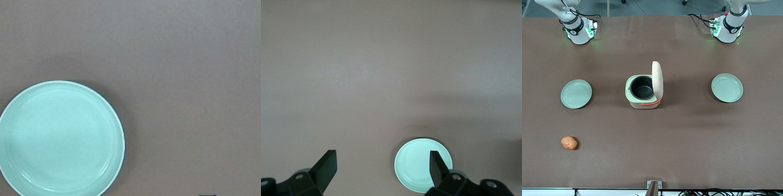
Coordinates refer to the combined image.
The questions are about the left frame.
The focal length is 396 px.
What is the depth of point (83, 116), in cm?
62.1
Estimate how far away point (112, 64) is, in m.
0.62
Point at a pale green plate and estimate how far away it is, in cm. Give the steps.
Location: (60, 143)
Edge pixels: (14, 98), (105, 190)
Span in pixels = √((105 - 14)² + (190 - 98)²) = 129 px
Real span ≈ 20.0 cm
Depth = focal length × real span / span in pixels = 396 × 20.0 / 129 = 61.4 cm
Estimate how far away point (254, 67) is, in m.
0.62
